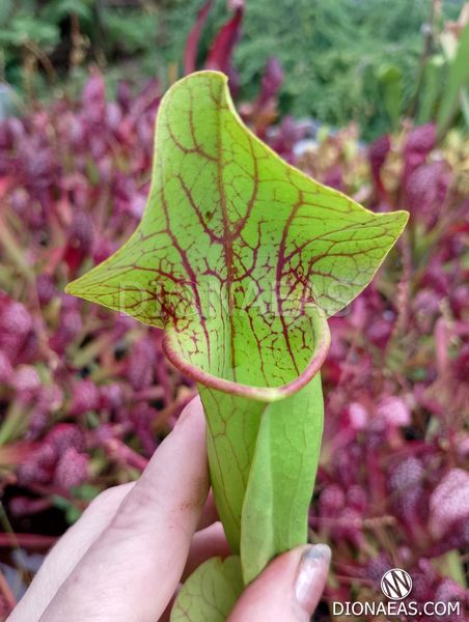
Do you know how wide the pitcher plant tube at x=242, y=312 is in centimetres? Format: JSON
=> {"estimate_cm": 7.5}
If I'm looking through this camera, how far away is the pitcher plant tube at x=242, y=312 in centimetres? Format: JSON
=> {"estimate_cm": 22.7}
